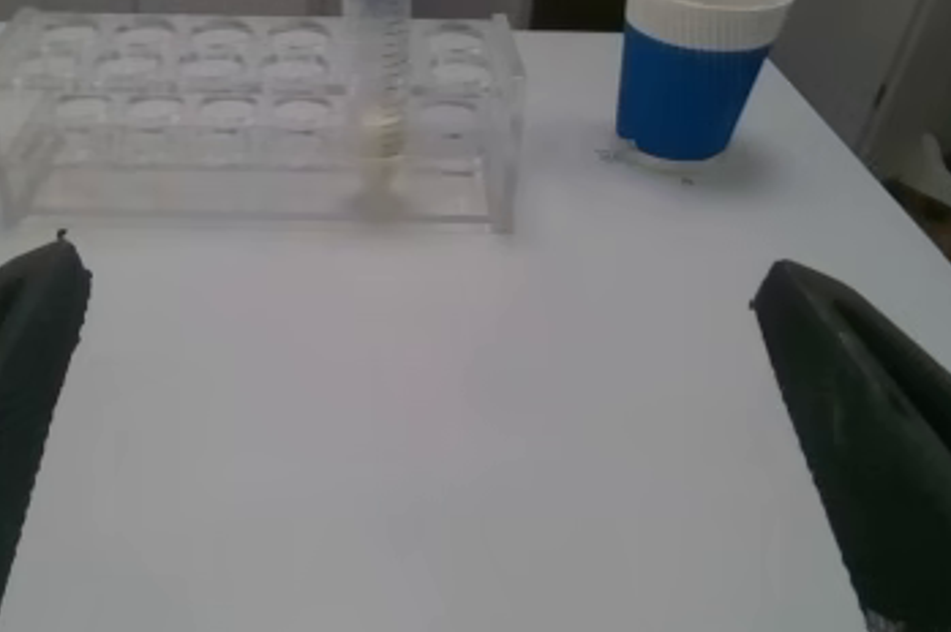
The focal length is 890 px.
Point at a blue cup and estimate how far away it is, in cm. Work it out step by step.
Location: (709, 6)
Opposite edges: (625, 54), (758, 66)
Span in the image = √((758 − 625)² + (66 − 54)²) = 134 px
Physical span ≈ 6.2 cm
Depth = focal length × physical span / span in the image = 890 × 6.2 / 134 = 41.2 cm
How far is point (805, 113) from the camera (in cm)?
51.4
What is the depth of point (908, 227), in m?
0.421
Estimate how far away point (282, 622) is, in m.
0.258
